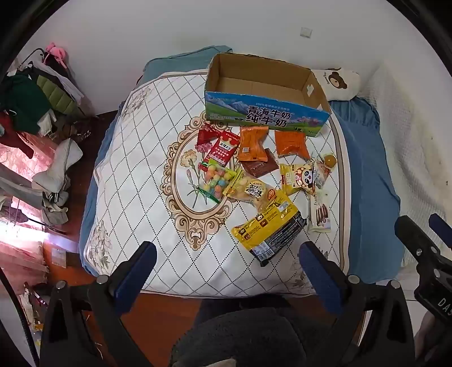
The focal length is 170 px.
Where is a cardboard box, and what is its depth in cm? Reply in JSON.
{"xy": [248, 89], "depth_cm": 48.6}
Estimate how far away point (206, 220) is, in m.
0.385
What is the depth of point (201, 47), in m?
0.994
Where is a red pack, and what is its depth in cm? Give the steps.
Location: (225, 147)
Edges: (212, 147), (230, 159)
Apparent size = √((230 - 212)² + (159 - 147)²) = 22 px
Actual size ≈ 5.4 cm
Depth = focal length · actual size / apparent size = 170 · 5.4 / 22 = 41.7 cm
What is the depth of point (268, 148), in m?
0.423
